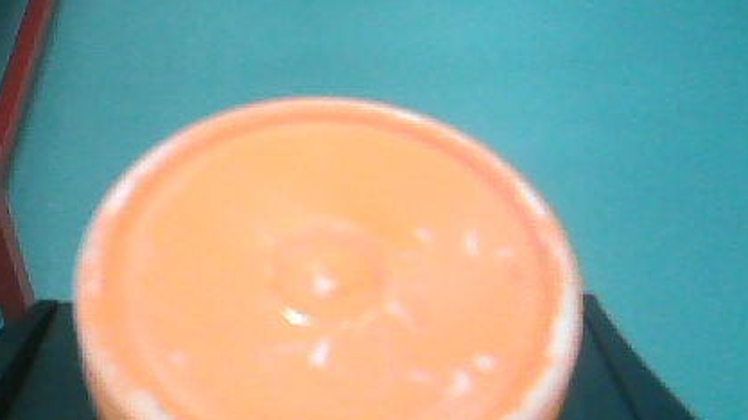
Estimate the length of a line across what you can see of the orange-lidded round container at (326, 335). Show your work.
Physical size ~ 4.9 cm
Edges: (78, 335), (580, 335)
Size in the image = 580 - 78 = 502 px
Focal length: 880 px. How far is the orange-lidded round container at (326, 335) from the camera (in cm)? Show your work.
Distance from the camera = focal length * physical size / size in the image = 880 * 4.9 / 502 = 8.6 cm
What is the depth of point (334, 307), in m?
0.088
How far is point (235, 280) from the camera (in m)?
0.091
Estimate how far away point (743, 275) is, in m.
1.465
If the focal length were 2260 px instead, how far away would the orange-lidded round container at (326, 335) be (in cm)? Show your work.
Distance from the camera = focal length * physical size / size in the image = 2260 * 4.9 / 502 = 22.1 cm
